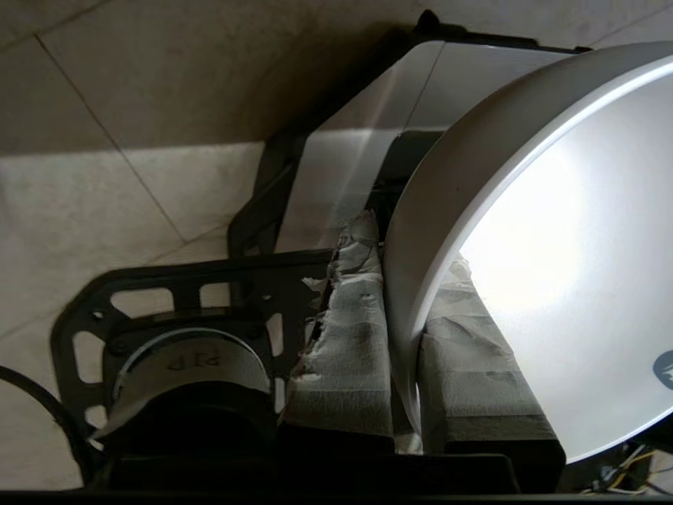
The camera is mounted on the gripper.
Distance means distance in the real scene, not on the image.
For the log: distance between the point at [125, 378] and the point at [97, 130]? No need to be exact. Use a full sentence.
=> The straight-line distance between the point at [125, 378] and the point at [97, 130] is 496 millimeters.
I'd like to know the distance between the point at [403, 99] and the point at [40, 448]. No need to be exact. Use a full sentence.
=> distance from the point at [403, 99] to the point at [40, 448] is roughly 868 millimeters
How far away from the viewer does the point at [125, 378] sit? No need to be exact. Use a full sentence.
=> Relative to the camera, the point at [125, 378] sits at a depth of 246 millimeters.
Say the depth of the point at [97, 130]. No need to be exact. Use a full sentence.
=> The point at [97, 130] sits 630 millimeters from the camera.
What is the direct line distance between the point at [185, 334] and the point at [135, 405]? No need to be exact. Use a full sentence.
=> The point at [185, 334] and the point at [135, 405] are 63 millimeters apart.
